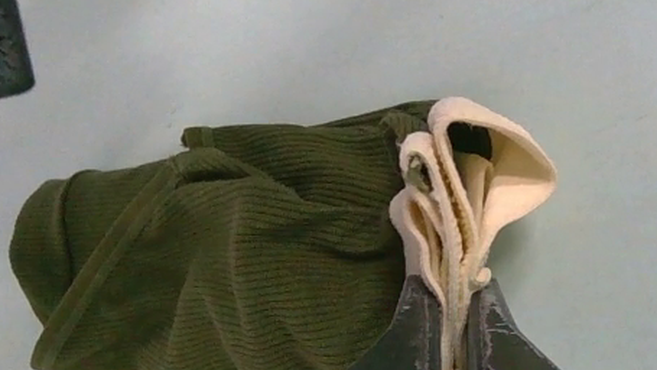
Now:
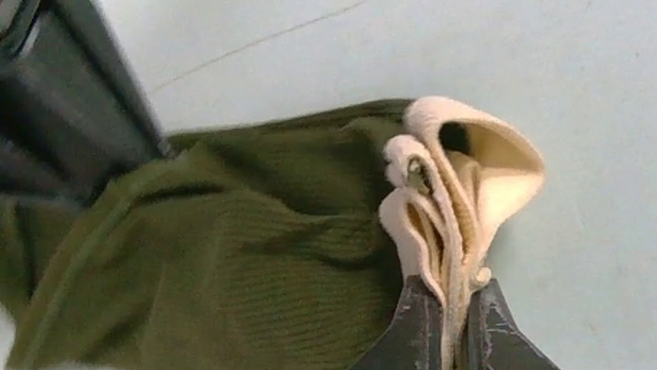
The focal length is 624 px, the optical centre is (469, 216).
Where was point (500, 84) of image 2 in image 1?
[650, 292]
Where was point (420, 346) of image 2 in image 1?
on the gripper
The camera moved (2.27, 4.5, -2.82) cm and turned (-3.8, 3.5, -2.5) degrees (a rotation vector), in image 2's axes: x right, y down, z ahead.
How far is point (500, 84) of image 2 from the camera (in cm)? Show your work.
Match in image 1: (650, 292)
Lens distortion: small
Corrected for the turn = (650, 292) rotated by (3.8, -3.5, 2.5) degrees = (606, 256)
Disparity in y = 256 - 84 = 172 px
Pixels from centre = 256 - 216 = 40 px
Depth = (focal length · move down - pixels from centre · move ahead) / disparity = (624 · 4.5 - 40 · (-2.82)) / 172 = (2808 - (-112.8)) / 172 = 2920.8 / 172 = 17.0 cm
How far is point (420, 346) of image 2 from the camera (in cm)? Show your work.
Match in image 1: it moves with the camera, so can't triangulate
Depth by eye ≈ 10.0 cm
